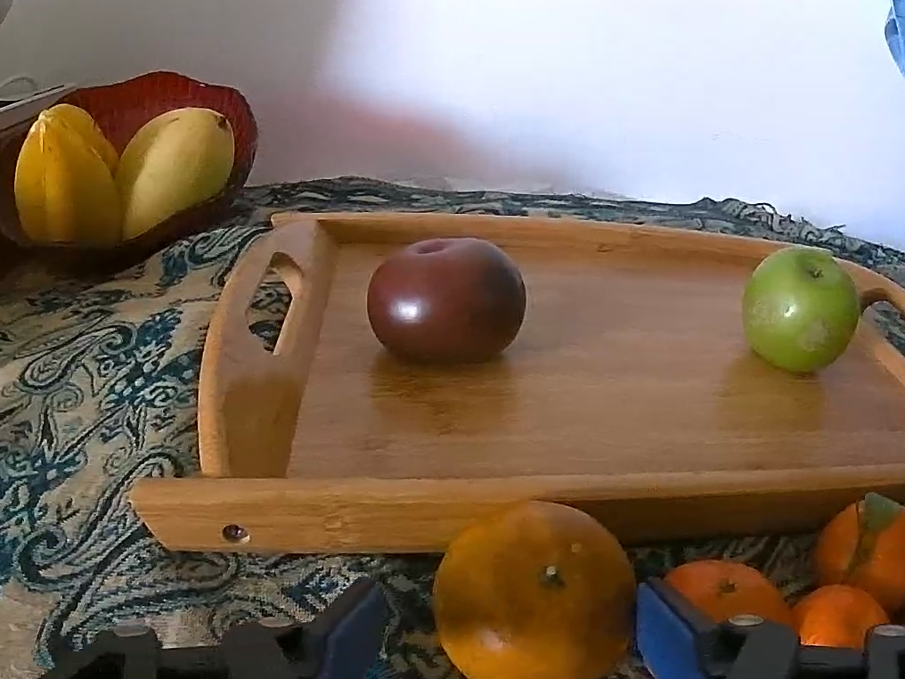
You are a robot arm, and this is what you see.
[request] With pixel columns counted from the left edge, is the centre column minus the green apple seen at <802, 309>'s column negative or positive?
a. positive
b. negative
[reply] b
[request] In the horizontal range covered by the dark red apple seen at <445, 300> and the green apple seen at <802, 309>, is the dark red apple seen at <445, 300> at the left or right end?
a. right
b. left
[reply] b
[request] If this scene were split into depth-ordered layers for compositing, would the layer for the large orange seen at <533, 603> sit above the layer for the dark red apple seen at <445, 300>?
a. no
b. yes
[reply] b
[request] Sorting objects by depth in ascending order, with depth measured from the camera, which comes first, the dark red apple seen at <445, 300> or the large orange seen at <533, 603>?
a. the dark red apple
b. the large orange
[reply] b
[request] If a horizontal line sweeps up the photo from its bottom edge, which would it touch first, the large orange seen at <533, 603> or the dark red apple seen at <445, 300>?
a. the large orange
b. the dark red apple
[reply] a
